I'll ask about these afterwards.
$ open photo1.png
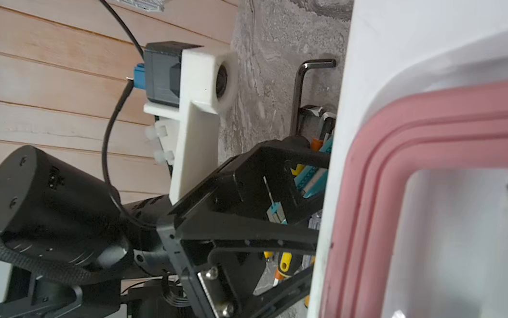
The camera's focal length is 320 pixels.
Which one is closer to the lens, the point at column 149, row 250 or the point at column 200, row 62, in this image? The point at column 200, row 62
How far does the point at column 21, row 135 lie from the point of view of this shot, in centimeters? 60.6 centimeters
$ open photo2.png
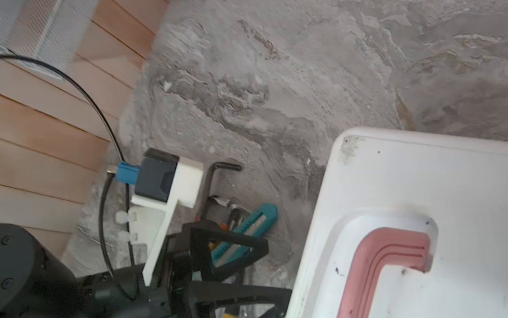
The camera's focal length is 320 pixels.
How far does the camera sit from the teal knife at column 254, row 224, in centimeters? 39.1 centimeters
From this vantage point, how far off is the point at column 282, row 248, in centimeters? 36.7 centimeters
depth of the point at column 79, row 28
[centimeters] 53.0 centimeters
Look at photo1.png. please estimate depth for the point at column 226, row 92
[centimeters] 19.4 centimeters
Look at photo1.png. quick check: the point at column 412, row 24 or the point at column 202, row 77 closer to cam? The point at column 412, row 24
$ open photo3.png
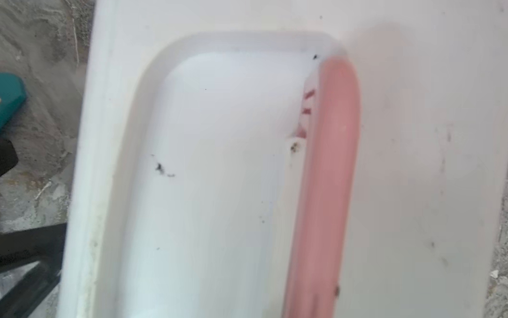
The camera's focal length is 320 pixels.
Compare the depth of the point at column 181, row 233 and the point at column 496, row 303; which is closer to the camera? The point at column 181, row 233
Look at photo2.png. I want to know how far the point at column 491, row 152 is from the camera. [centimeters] 17.2 centimeters
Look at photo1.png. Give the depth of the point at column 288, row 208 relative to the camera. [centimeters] 25.5 centimeters
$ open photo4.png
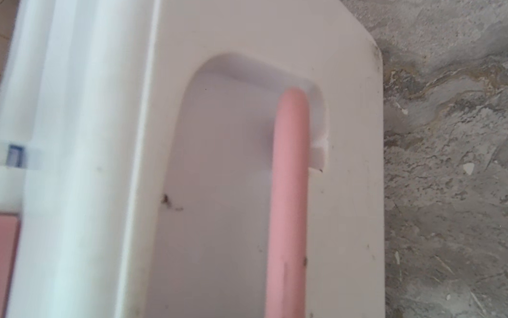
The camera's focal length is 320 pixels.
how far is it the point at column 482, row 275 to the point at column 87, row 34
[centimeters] 18.8 centimeters
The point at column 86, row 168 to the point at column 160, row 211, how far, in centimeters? 1.9 centimeters
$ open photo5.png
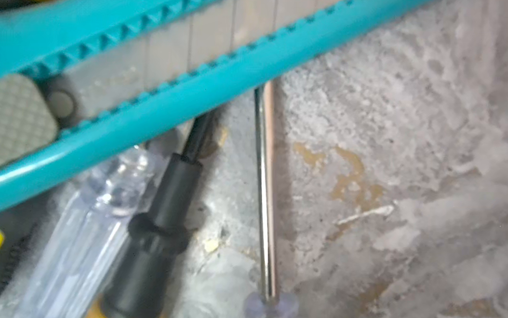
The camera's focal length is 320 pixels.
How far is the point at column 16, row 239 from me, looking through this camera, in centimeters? 9.1 centimeters
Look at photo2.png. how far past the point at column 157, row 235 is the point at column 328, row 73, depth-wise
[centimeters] 16.1 centimeters
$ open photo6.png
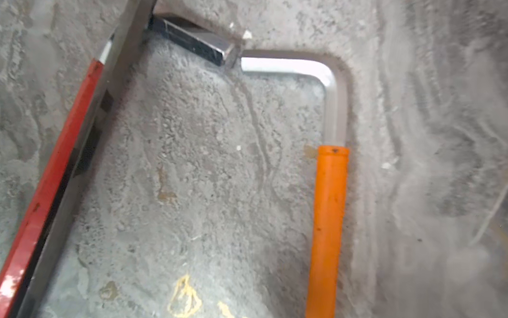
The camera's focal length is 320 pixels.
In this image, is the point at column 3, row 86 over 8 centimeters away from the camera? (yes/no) Yes
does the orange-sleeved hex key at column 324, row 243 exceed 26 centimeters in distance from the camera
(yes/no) No
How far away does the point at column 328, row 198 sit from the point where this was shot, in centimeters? 11.4 centimeters
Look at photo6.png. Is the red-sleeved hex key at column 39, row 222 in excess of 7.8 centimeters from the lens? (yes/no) Yes
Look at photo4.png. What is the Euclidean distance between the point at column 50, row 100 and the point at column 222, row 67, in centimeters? 4.3 centimeters
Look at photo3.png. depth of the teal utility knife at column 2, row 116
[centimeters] 22.1 centimeters
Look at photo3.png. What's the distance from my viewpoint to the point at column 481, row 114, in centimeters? 10.0 centimeters
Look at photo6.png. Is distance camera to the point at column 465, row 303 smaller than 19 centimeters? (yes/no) Yes
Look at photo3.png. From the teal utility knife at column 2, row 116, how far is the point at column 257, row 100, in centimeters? 20.2 centimeters
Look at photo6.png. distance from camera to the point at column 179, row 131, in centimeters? 13.5 centimeters
